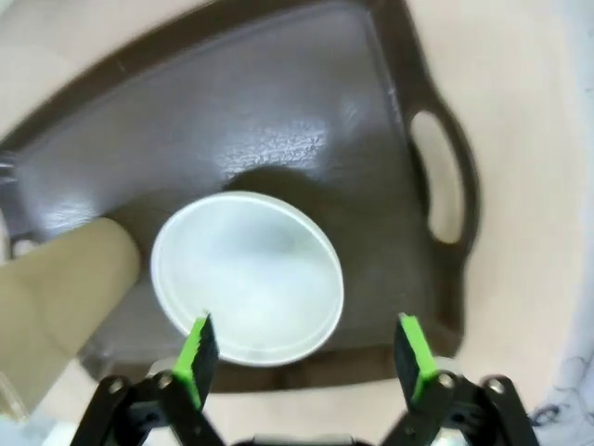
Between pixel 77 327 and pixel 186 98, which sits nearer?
pixel 77 327

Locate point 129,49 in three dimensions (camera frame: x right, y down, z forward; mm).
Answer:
(-108, -115, 175)

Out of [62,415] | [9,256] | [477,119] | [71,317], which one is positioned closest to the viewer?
[71,317]

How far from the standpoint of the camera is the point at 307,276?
0.770 ft

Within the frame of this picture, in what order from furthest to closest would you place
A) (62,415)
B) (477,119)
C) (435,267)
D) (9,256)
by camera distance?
(62,415)
(9,256)
(435,267)
(477,119)

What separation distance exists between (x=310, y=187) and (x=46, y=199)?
9.61 inches

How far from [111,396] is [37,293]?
11.5 centimetres

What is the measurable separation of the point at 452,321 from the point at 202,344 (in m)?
0.189

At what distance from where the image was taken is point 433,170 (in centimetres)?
19.8

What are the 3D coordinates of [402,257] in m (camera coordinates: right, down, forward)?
(0.072, 0.019, 0.226)

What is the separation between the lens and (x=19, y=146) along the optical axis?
0.741ft

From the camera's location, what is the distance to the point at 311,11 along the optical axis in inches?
6.85

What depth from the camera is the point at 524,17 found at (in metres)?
0.153

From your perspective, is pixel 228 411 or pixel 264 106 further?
pixel 228 411

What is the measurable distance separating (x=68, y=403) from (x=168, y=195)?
45.2 cm

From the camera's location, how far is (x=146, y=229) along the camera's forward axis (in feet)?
0.805

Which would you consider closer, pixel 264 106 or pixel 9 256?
pixel 264 106

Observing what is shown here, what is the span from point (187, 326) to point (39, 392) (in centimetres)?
10.7

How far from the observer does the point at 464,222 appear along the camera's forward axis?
0.185 metres

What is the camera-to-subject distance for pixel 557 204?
197mm

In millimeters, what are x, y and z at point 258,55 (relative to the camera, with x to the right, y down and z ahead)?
(-25, -108, 189)

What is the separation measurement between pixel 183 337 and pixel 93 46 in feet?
0.851

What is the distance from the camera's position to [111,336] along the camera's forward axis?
0.998ft
